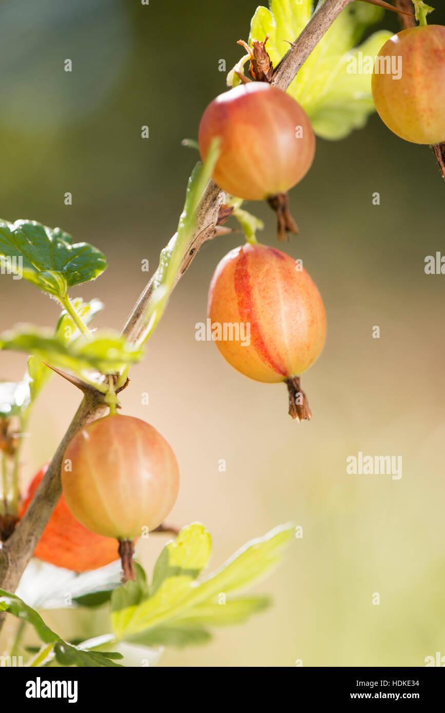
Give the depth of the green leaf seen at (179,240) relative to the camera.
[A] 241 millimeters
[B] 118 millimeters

B

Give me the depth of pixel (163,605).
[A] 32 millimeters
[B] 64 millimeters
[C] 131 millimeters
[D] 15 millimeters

C

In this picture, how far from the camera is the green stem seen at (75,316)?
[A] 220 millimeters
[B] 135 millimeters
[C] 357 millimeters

B

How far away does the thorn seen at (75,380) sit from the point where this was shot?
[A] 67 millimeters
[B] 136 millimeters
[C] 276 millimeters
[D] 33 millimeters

B

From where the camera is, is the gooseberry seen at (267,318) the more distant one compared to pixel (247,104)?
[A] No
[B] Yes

B

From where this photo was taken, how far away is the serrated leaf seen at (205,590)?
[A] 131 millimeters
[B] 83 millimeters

A

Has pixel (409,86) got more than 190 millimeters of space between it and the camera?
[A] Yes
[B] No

B

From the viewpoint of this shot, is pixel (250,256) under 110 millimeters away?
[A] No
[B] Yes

A

